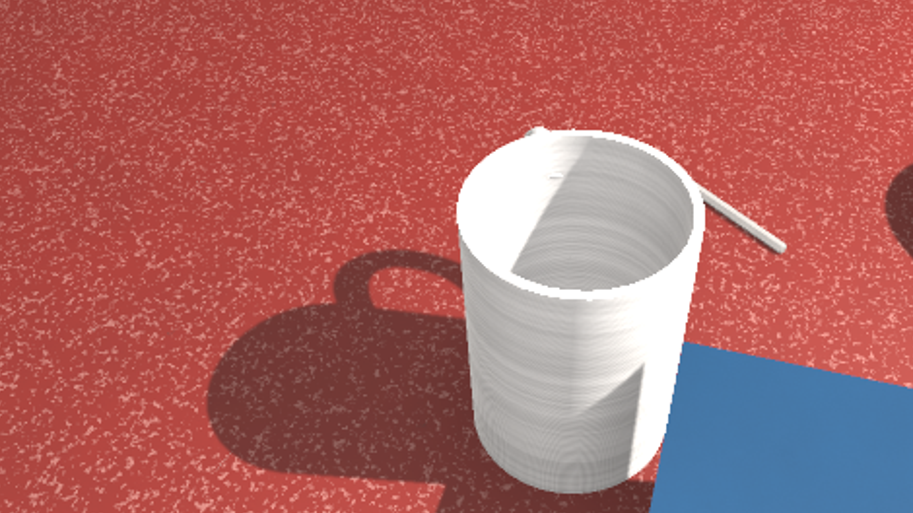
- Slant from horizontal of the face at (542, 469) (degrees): 90
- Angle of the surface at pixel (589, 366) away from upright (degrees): 0
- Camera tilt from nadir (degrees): 44
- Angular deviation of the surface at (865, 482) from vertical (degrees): 90
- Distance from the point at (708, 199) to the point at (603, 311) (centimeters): 18.2
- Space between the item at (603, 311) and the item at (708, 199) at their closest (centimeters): 8.5
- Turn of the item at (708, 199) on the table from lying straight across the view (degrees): 53
